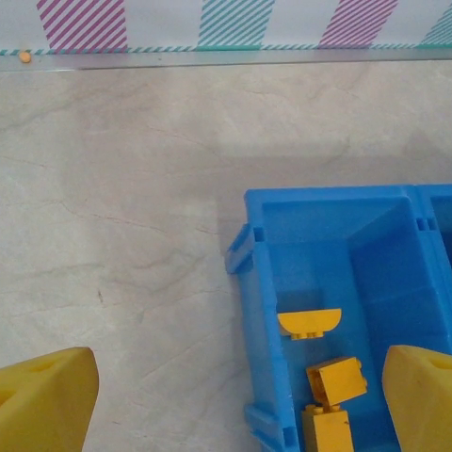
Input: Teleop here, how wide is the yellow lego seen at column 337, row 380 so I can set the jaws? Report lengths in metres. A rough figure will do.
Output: 0.05
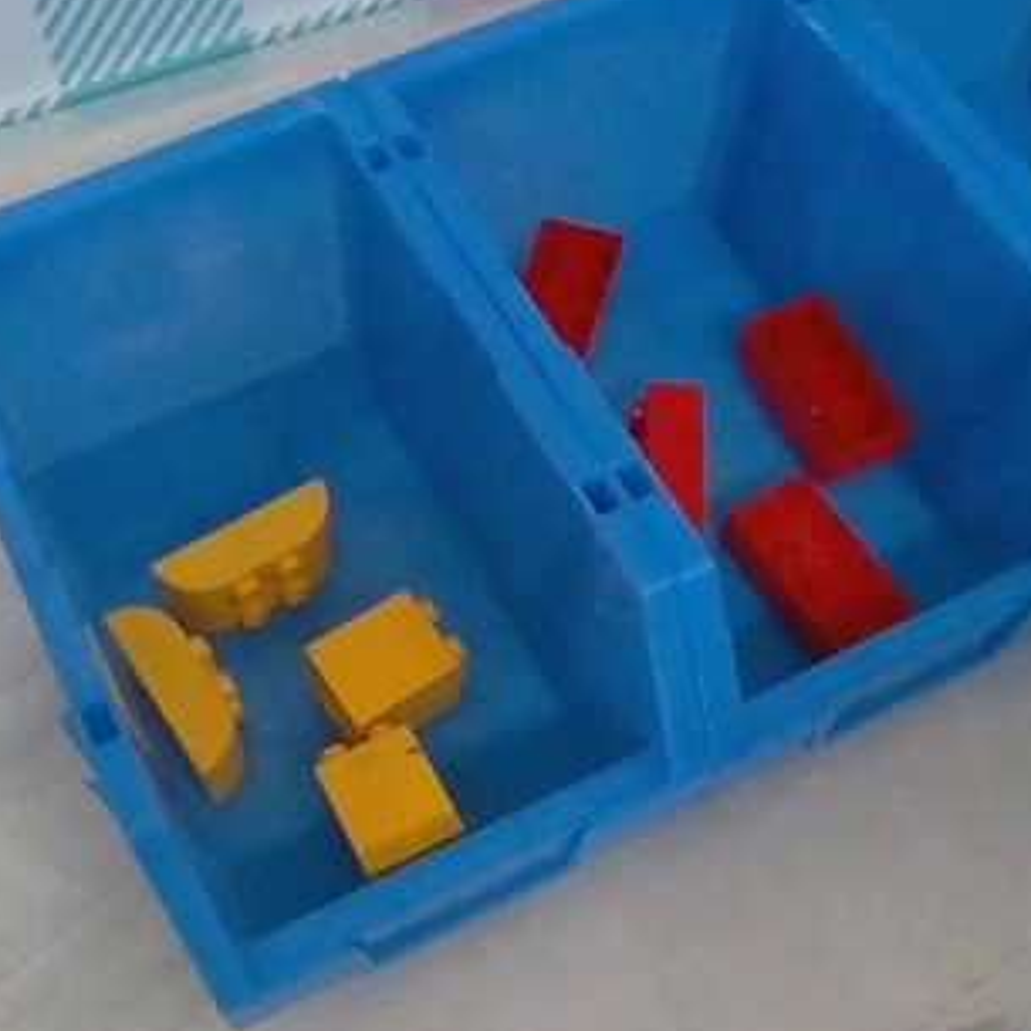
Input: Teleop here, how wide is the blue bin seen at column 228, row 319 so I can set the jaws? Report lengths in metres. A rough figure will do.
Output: 0.15
